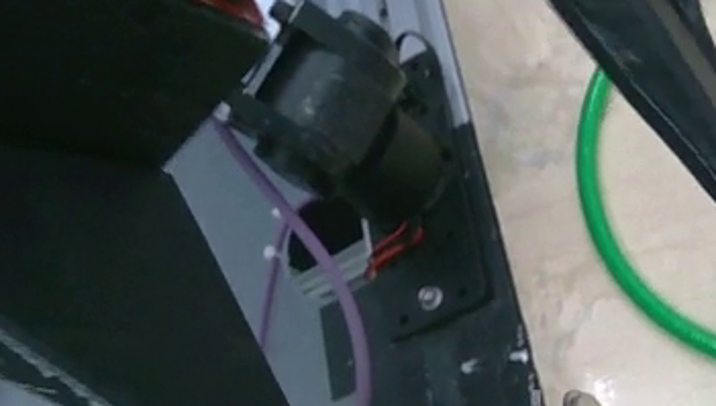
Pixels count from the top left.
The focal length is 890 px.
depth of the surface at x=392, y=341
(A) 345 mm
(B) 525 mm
B
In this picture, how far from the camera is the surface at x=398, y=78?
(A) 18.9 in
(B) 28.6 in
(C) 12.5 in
A
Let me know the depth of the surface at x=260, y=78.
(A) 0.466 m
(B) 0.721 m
A
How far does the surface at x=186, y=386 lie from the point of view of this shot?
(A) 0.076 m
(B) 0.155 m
B
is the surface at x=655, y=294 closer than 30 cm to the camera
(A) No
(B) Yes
A
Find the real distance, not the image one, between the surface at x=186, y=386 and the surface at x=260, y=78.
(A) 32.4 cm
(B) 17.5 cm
A
